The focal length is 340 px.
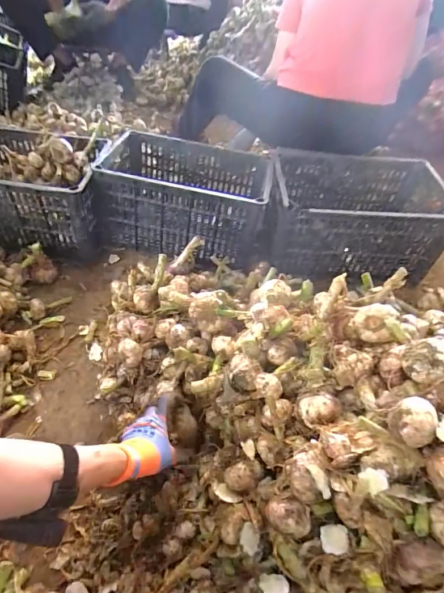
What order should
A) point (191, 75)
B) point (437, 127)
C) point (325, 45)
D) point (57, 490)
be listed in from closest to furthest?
point (57, 490) → point (325, 45) → point (437, 127) → point (191, 75)

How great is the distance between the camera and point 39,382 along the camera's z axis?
0.673 metres

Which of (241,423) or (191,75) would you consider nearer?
(241,423)

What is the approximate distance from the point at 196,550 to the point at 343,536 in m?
0.217

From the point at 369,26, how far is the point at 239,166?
51.5cm

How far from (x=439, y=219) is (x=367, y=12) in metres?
0.612

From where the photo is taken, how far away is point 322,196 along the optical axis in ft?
3.950

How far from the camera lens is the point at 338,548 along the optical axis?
1.231 ft

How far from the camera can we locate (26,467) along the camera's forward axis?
31.2 cm

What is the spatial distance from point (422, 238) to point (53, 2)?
1878mm

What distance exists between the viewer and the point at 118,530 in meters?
0.499

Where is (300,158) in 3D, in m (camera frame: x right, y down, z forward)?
(0.236, -0.423, 1.177)

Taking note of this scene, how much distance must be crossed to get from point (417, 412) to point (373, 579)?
173 millimetres

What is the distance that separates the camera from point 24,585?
0.421m

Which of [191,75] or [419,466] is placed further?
[191,75]

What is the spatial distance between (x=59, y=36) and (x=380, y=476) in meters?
2.284

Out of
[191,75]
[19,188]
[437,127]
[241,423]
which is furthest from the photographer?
[191,75]

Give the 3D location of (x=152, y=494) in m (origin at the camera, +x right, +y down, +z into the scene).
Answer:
(-0.123, 0.347, 0.543)

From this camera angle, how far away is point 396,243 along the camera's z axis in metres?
0.969

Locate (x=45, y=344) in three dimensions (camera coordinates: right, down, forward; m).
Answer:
(-0.416, 0.117, 0.744)

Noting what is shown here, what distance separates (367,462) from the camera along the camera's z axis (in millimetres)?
385

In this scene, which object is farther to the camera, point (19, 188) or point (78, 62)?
point (78, 62)

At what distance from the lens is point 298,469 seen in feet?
1.270
